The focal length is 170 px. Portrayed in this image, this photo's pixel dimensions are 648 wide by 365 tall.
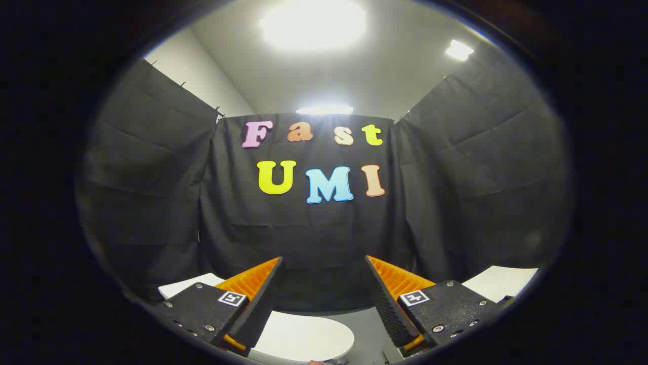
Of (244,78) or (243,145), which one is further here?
(244,78)

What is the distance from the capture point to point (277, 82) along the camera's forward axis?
98.09 inches

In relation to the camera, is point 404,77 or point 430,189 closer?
point 430,189

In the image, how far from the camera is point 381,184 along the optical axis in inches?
52.26

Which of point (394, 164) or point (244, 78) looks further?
point (244, 78)

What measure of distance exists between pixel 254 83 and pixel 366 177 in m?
3.116

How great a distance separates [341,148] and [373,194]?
1.791 feet

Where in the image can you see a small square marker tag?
(233, 298)

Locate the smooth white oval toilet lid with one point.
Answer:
(304, 337)

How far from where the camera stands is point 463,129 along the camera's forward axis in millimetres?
726

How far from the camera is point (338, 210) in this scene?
4.038 feet

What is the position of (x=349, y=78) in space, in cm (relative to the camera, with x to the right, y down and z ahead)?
(36.8, -232.1, 238.6)

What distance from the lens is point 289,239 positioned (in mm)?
1123

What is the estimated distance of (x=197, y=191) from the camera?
103.0cm

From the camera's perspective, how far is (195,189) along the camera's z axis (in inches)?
40.02

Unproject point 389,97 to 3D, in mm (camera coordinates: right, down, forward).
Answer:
(1227, -2160, 2740)

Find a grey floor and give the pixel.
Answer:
(366,329)

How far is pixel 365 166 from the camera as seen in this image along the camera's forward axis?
138.1 cm

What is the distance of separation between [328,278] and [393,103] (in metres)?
3.667

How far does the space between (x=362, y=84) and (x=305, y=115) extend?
6.209 ft
